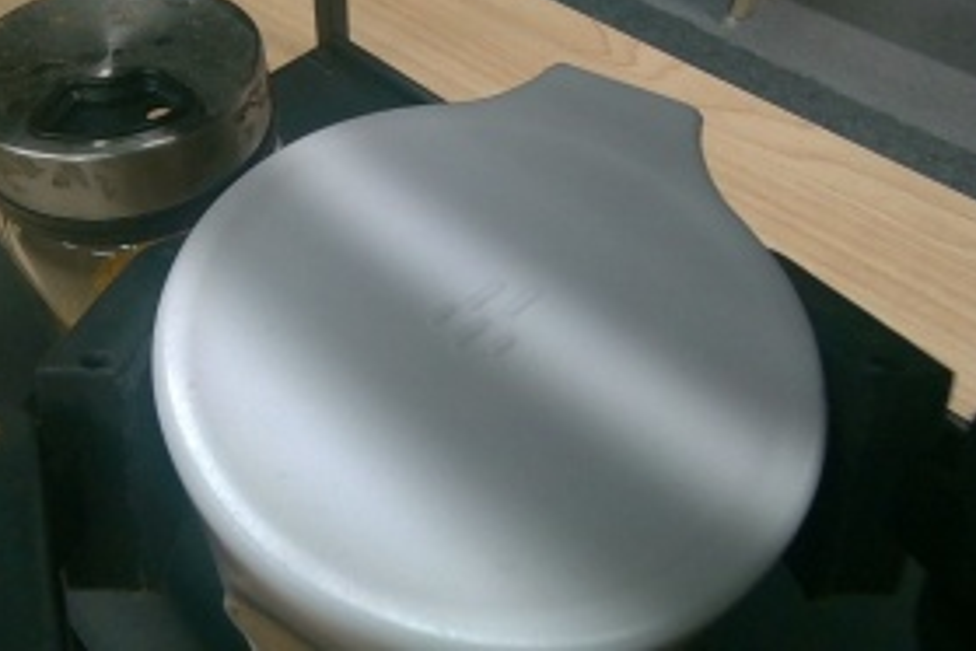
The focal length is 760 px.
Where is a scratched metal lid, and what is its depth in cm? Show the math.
Position in the image: (491, 379)
Edges: (179, 466), (799, 308)
Apparent span = √((799 − 179)² + (466 − 308)²) = 640 px
Physical span ≈ 6.3 cm
Distance = focal length × physical span ÷ apparent span = 760 × 6.3 ÷ 640 = 7.5 cm
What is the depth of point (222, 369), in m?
0.07
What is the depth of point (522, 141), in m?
0.09
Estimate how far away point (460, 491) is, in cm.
6.5
